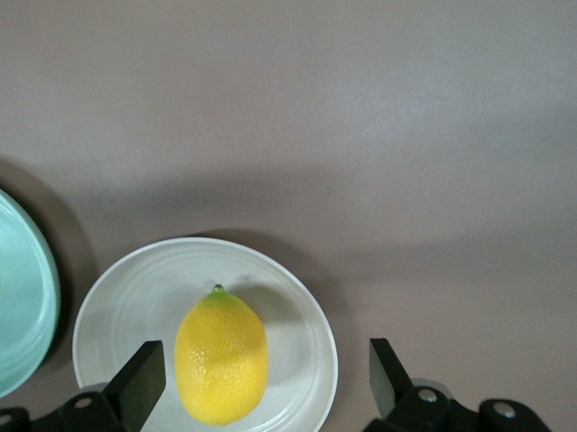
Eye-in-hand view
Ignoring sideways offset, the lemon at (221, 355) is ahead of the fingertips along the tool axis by 5 centimeters.
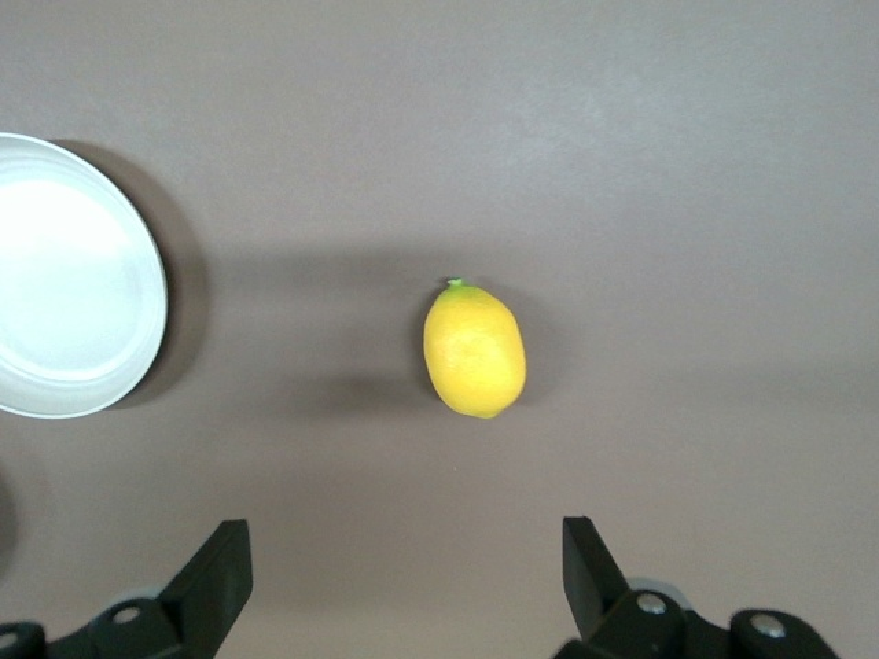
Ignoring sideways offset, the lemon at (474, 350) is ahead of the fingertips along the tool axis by 16 centimeters.
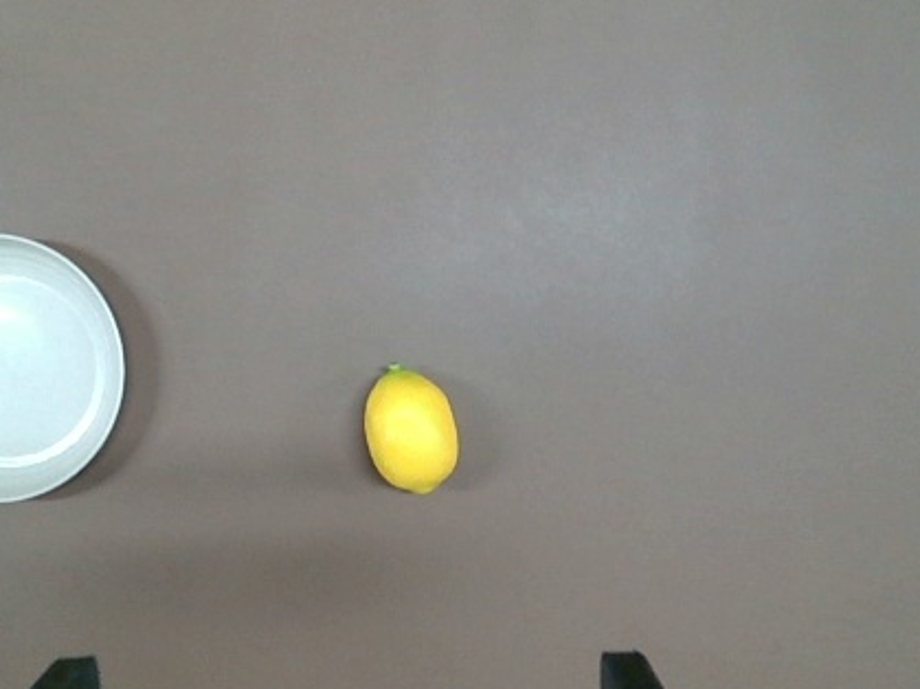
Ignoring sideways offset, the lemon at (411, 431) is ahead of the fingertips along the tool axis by 41 centimeters.
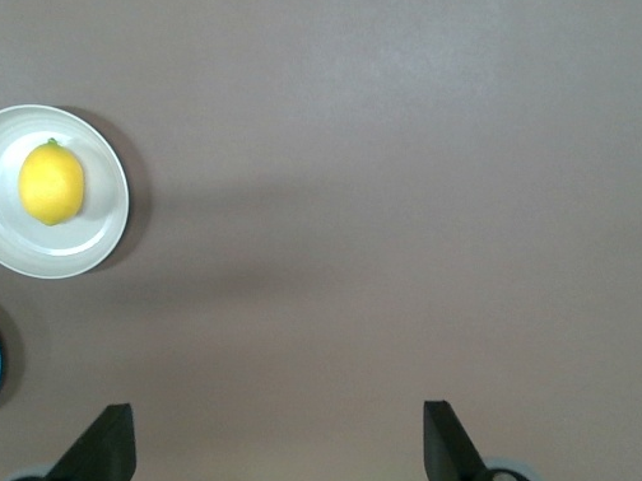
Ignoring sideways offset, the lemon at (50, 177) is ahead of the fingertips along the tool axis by 36 centimeters.
